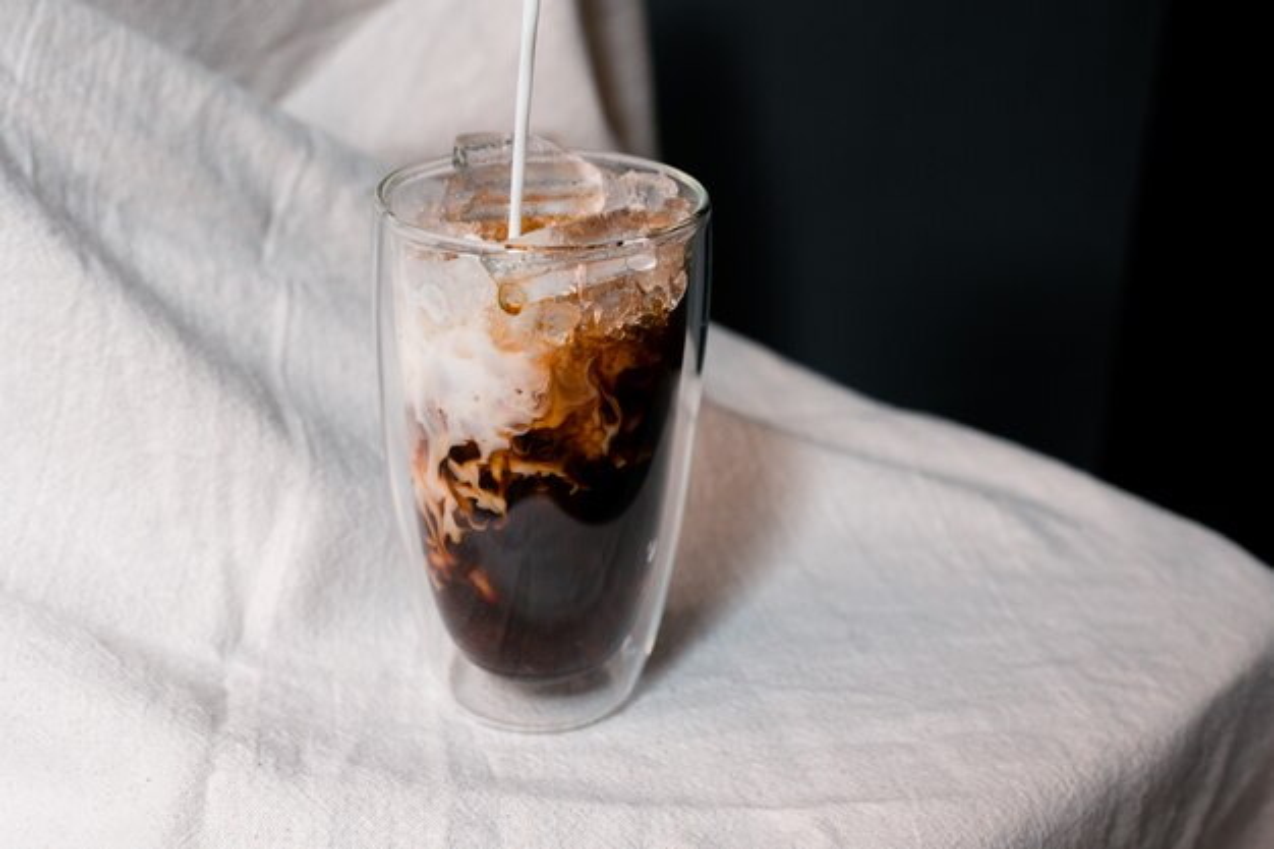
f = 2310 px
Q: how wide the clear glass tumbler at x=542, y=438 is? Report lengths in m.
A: 0.079
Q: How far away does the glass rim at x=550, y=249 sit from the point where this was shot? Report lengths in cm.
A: 56.4
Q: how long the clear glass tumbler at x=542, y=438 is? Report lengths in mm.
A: 149
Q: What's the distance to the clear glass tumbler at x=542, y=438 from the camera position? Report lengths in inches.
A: 23.2
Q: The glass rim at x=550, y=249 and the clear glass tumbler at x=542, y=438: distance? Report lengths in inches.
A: 2.1
